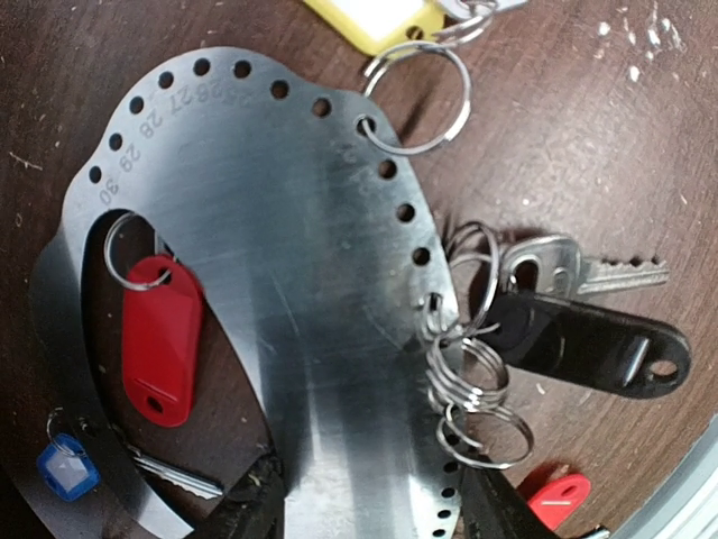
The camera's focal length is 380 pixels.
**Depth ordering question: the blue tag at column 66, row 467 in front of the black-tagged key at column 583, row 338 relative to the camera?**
no

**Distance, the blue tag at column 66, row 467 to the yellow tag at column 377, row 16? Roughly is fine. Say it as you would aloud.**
seventeen centimetres

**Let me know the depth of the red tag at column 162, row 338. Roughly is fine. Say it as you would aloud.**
eight centimetres

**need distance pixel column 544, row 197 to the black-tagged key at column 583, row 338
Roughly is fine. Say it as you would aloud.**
three centimetres

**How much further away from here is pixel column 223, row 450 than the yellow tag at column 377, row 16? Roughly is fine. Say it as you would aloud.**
three centimetres

